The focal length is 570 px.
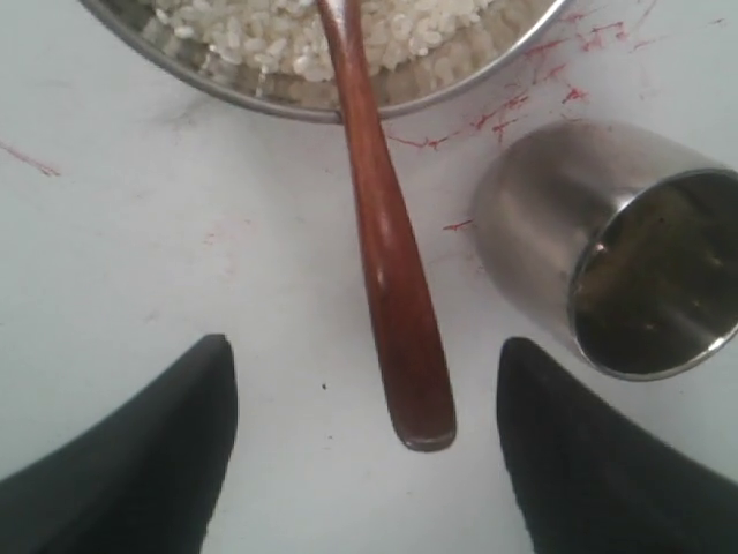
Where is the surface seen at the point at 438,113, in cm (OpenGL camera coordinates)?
(2.7, 5.2, -21.4)

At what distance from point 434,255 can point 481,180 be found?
3.6 cm

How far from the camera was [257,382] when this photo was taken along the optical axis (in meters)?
0.23

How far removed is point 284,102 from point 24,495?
3.54 inches

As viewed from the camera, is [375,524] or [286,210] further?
[375,524]

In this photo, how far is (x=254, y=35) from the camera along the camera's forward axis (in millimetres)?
141

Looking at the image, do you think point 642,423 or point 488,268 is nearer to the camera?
point 488,268

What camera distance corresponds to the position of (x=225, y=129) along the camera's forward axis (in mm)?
196

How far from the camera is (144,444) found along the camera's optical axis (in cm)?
8.0

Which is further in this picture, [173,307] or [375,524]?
[375,524]

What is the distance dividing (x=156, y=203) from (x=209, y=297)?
40 millimetres

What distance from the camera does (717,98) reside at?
0.24m

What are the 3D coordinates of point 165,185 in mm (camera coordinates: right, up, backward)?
(-70, 23, -197)

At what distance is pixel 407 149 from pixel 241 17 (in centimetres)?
9.1

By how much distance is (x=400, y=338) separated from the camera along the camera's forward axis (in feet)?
0.40

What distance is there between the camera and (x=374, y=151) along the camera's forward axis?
0.12 m

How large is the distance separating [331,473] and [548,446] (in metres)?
0.18

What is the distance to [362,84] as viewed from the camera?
0.415ft

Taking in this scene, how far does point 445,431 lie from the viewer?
0.13 meters

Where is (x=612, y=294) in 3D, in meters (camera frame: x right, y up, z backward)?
(0.087, -0.016, -0.203)

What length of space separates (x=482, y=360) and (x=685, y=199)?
111 mm
